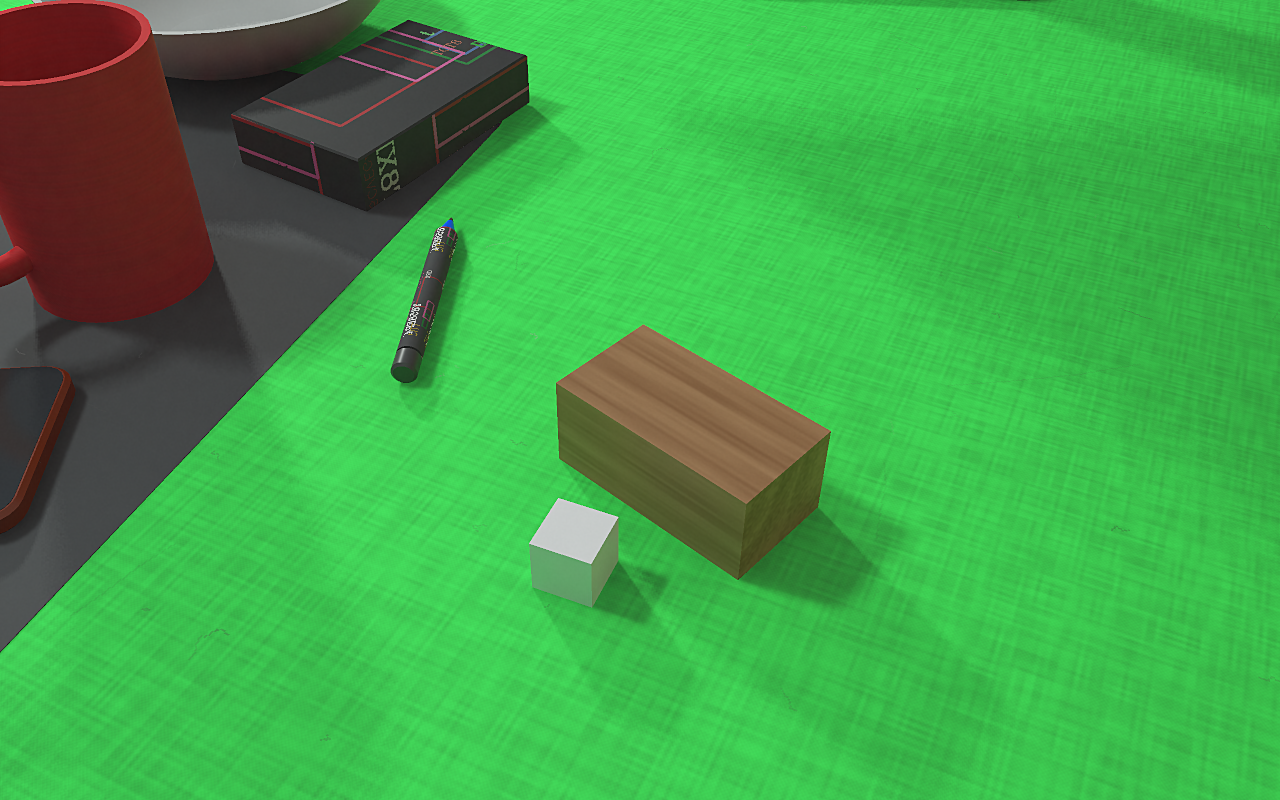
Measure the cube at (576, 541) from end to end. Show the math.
Actual size ≈ 2.6 cm
Edge pixels: (559, 595), (588, 508)
Size in the image = sqrt((588 - 559)^2 + (595 - 508)^2) = 92 px
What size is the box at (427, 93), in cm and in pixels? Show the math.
Actual size ≈ 12.6 cm
Edge pixels: (274, 175), (510, 50)
Size in the image = sqrt((510 - 274)^2 + (175 - 50)^2) = 267 px
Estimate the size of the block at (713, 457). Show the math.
Actual size ≈ 8.3 cm
Edge pixels: (580, 367), (803, 518)
Size in the image = sqrt((803 - 580)^2 + (518 - 367)^2) = 269 px
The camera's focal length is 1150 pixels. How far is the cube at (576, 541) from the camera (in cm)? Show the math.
Distance from the camera = focal length * actual size / size in the image = 1150 * 2.6 / 92 = 32.5 cm
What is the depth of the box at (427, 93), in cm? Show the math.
Distance from the camera = focal length * actual size / size in the image = 1150 * 12.6 / 267 = 54.3 cm
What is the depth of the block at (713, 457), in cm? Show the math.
Distance from the camera = focal length * actual size / size in the image = 1150 * 8.3 / 269 = 35.5 cm
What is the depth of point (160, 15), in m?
0.618
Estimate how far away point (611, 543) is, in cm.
33.5
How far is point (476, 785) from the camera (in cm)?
29.1
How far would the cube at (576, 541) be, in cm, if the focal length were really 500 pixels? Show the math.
Distance from the camera = focal length * actual size / size in the image = 500 * 2.6 / 92 = 14.1 cm
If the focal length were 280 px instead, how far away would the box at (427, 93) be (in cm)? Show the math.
Distance from the camera = focal length * actual size / size in the image = 280 * 12.6 / 267 = 13.2 cm
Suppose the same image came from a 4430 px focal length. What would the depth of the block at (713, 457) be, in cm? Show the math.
Distance from the camera = focal length * actual size / size in the image = 4430 * 8.3 / 269 = 136.7 cm
